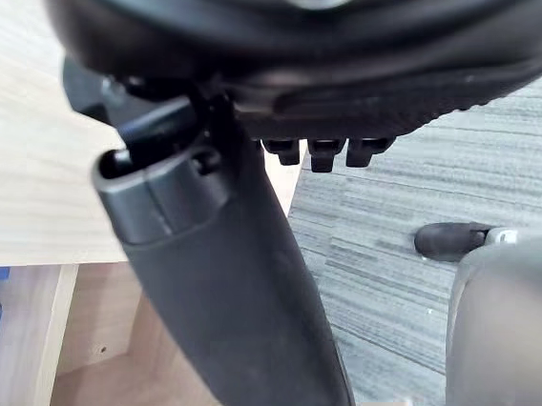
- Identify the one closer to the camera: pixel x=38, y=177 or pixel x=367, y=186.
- pixel x=38, y=177
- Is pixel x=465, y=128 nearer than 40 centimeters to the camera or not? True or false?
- false
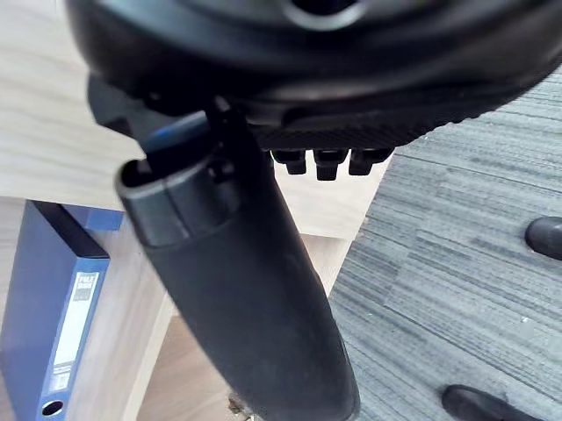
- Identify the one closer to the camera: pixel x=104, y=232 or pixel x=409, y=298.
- pixel x=104, y=232
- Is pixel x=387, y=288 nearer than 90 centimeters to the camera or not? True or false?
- true
